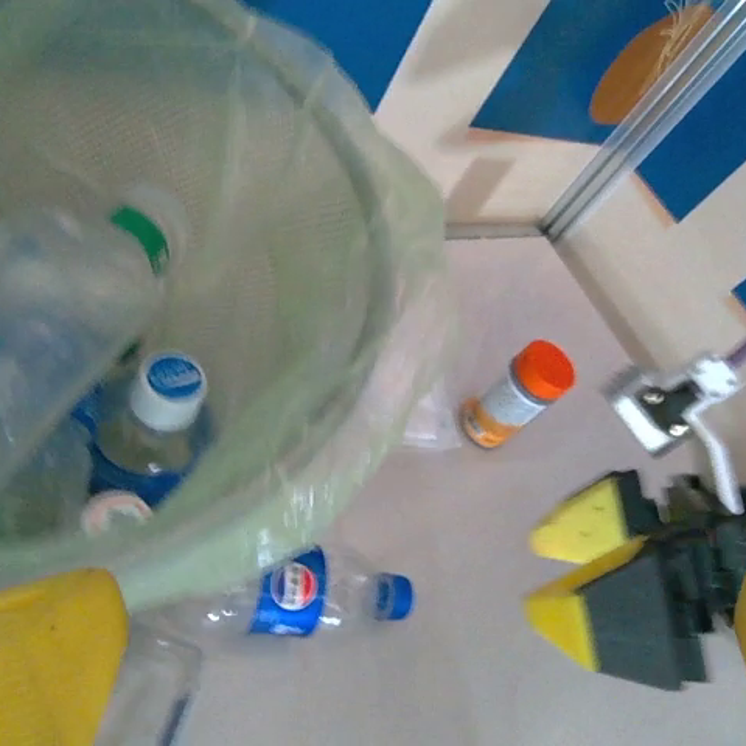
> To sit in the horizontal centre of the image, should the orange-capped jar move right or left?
Left.
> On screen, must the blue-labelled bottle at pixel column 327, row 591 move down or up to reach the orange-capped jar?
Up.
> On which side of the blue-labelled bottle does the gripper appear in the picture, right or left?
Right.
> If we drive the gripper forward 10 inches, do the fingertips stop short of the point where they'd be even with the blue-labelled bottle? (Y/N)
N.
